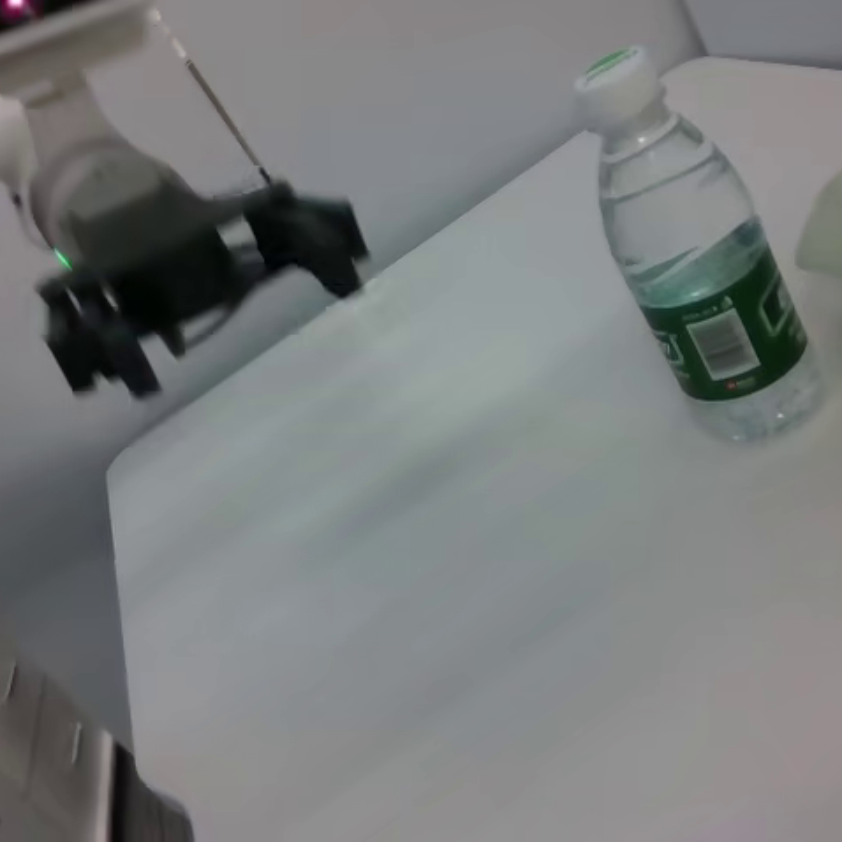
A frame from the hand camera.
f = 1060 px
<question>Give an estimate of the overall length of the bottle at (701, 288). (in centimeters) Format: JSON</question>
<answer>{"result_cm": 17.9}</answer>
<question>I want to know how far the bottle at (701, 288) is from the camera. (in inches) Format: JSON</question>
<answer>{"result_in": 17.3}</answer>
